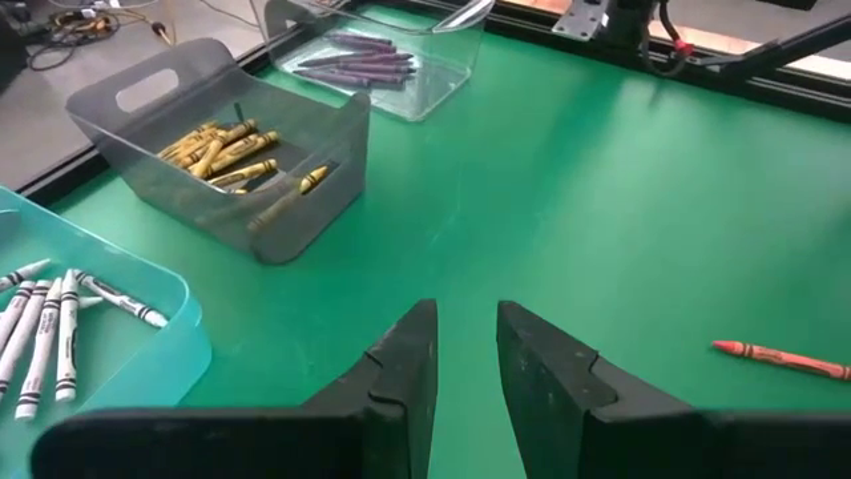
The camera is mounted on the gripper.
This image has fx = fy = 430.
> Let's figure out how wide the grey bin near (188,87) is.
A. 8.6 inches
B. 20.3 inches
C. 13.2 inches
A. 8.6 inches
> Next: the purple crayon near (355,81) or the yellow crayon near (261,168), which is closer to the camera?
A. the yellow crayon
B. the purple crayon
A. the yellow crayon
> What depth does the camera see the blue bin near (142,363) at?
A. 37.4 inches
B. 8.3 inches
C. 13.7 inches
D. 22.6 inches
B. 8.3 inches
